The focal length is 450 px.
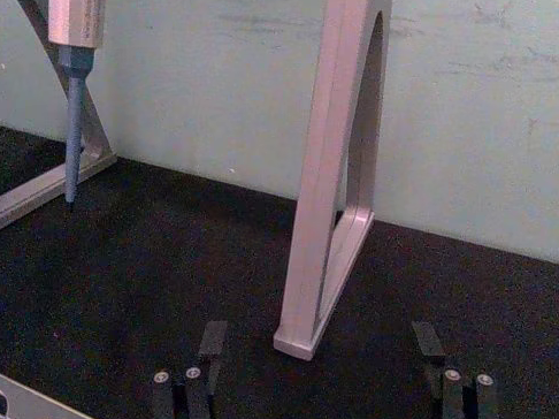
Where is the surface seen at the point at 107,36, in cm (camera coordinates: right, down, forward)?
(-16.7, -16.8, 43.8)

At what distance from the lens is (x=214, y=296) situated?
325mm

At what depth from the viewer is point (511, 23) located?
0.996ft

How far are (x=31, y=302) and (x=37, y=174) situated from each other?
0.19 metres

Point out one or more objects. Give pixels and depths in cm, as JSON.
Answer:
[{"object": "pipette stand", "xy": [337, 134], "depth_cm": 23.4}]

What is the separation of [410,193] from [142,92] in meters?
0.28

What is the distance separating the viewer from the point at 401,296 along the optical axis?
327 millimetres

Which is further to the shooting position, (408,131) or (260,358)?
(408,131)

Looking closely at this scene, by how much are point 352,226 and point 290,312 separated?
12.2 cm

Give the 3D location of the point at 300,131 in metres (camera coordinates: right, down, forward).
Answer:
(0.019, -0.070, 0.407)

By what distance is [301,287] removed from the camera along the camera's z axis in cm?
26.9

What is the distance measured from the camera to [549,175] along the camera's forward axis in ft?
1.12

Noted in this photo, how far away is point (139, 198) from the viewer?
0.43m

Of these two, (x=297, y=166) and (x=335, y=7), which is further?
(x=297, y=166)

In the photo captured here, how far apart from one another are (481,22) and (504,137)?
89 millimetres

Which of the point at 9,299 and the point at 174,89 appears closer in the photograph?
the point at 9,299

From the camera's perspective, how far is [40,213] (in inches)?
15.98

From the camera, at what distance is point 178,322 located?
0.30 m
